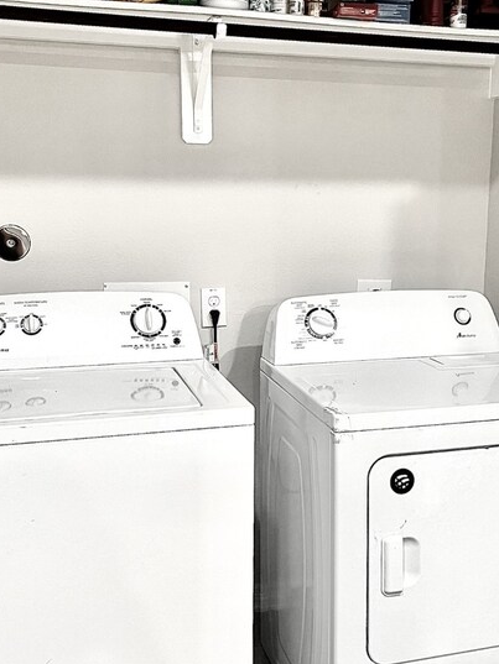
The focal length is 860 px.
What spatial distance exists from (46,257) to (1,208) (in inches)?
6.9

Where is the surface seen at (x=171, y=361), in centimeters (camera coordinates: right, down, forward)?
(-20, 8, 224)

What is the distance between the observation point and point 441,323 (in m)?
2.41

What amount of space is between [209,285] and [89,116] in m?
0.57

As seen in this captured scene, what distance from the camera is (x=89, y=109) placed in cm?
233

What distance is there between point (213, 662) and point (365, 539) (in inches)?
15.8

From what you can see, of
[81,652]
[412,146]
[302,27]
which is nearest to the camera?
[81,652]

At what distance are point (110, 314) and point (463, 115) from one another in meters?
1.24

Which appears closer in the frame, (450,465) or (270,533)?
(450,465)

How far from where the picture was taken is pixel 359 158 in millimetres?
2542

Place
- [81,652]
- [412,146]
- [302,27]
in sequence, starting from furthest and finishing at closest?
[412,146]
[302,27]
[81,652]

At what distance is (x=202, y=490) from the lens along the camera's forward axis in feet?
5.66

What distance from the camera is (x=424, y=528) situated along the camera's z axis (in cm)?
181

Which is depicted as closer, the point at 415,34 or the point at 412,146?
the point at 415,34

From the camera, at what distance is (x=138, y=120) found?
7.77 ft

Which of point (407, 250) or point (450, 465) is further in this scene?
point (407, 250)

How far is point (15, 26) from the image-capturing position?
78.9 inches

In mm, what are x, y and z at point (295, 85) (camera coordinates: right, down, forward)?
(133, -714, 2467)

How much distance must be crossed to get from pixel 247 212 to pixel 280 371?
550 millimetres

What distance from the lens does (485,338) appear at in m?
2.43

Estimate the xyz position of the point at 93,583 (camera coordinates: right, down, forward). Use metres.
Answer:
(-0.30, 0.49, 1.70)

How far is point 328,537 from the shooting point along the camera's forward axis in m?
1.81

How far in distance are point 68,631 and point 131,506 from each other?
0.88ft
